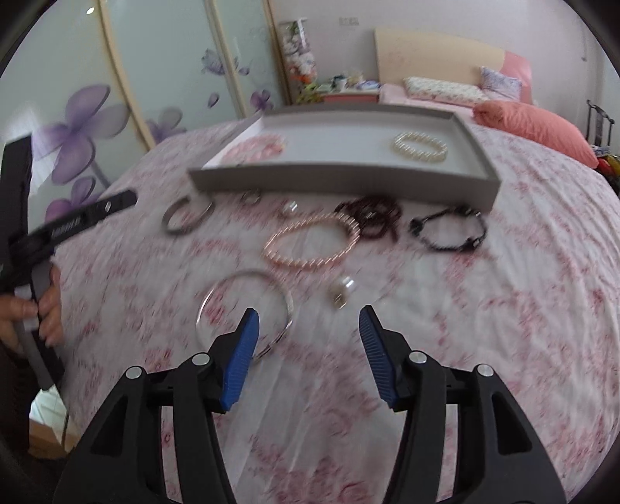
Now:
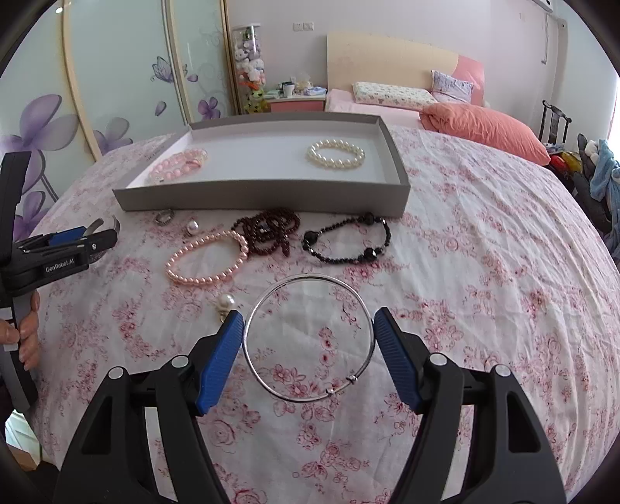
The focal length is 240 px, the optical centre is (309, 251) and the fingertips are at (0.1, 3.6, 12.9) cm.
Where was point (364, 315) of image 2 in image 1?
[471, 301]
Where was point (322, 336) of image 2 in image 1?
[437, 320]
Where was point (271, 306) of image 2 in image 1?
[387, 291]
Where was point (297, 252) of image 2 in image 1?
[404, 239]
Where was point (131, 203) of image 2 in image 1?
[210, 184]
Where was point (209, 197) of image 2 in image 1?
[304, 181]
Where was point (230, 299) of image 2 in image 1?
[345, 282]
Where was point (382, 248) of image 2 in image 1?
[481, 238]
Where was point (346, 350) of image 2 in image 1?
[459, 334]
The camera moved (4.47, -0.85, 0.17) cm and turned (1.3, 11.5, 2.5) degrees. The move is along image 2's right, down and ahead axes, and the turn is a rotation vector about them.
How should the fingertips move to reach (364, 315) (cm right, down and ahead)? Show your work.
In image 1: (471, 301)
Lens distortion: too large to triangulate
Depth ≈ 14.2 cm
Right of the camera ≈ 3.4 cm
Down from the camera ≈ 3.9 cm
Offset = (right, down, depth) − fingertips = (3.4, 3.9, 14.2) − (0.1, 3.6, 12.9) = (3.3, 0.3, 1.3) cm
Between the fingers? maybe
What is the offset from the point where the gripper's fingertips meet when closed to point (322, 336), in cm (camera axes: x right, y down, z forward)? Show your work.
In image 1: (437, 320)
Lens distortion: too large to triangulate
Depth ≈ 13.5 cm
Right of the camera ≈ 0.8 cm
Down from the camera ≈ 5.0 cm
Offset = (right, down, depth) − fingertips = (0.8, 5.0, 13.5) − (0.1, 3.6, 12.9) = (0.7, 1.4, 0.6) cm
Between the fingers? maybe
